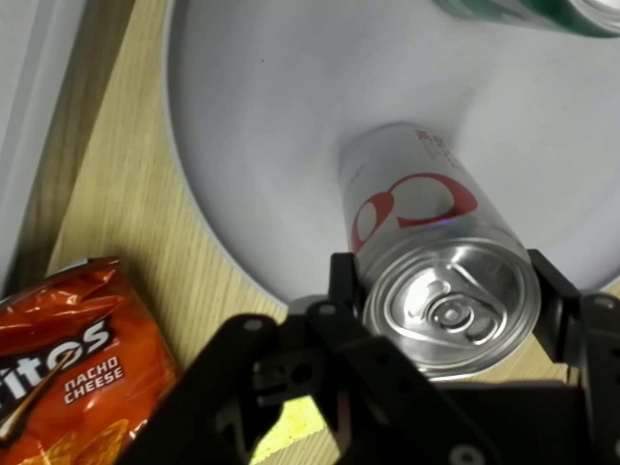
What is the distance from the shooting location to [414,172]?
6.63 inches

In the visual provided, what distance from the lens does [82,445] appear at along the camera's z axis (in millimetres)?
235

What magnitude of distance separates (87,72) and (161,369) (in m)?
0.147

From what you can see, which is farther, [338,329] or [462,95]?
[462,95]

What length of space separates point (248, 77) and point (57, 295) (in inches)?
4.97

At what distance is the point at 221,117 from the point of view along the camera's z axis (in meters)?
0.210

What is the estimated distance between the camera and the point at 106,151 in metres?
0.223

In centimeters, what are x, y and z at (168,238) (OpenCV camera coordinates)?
(-7.1, 0.3, 24.5)

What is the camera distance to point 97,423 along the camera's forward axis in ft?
0.779

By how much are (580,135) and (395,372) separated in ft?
0.635

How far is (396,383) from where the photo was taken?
0.084 metres

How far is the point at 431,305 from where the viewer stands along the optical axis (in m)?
0.141

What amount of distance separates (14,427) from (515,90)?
10.50 inches

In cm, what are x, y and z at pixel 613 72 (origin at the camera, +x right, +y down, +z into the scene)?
(14.1, -7.5, 20.8)

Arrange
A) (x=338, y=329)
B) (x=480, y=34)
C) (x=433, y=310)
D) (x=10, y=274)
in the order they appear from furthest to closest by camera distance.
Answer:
1. (x=10, y=274)
2. (x=480, y=34)
3. (x=433, y=310)
4. (x=338, y=329)

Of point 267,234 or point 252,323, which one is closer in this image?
point 252,323

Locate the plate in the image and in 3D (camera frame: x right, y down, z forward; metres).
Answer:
[255,161], at (-0.025, -0.033, 0.222)

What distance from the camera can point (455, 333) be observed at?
0.476 feet
